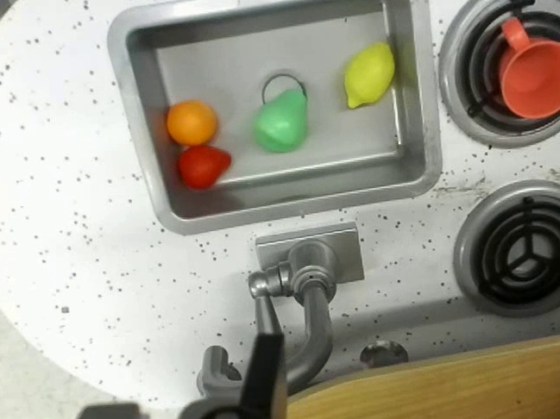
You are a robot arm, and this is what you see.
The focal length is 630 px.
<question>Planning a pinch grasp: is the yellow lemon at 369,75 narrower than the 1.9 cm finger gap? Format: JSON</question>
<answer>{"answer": false}</answer>
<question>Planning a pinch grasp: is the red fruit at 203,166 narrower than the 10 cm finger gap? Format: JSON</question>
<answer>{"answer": true}</answer>
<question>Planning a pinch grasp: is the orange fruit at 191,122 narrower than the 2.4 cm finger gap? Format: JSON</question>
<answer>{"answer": false}</answer>
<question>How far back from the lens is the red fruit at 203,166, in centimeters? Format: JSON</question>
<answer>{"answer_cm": 55}</answer>
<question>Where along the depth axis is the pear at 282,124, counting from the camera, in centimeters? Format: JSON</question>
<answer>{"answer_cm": 54}</answer>
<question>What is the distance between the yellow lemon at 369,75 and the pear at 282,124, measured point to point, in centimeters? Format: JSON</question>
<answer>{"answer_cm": 8}</answer>
